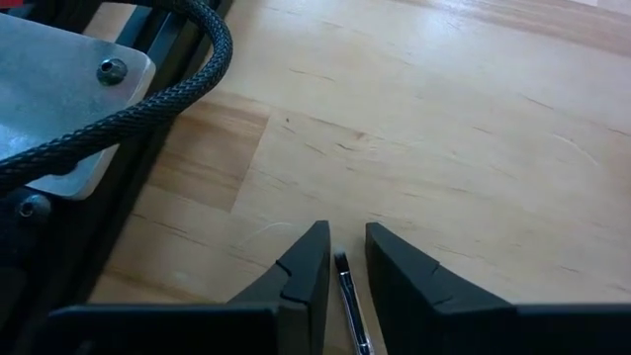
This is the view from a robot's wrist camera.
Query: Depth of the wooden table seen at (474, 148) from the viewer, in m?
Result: Somewhere near 0.115 m.
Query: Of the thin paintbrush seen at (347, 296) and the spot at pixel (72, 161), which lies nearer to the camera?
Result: Closer: the spot at pixel (72, 161)
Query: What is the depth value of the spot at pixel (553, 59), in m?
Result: Estimated at 0.122 m.
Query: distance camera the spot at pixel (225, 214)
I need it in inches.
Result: Maybe 4.4 in.
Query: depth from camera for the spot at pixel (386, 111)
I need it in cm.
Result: Looks like 11.9 cm.
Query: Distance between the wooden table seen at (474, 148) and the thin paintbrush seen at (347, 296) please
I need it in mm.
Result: Straight line: 69 mm.
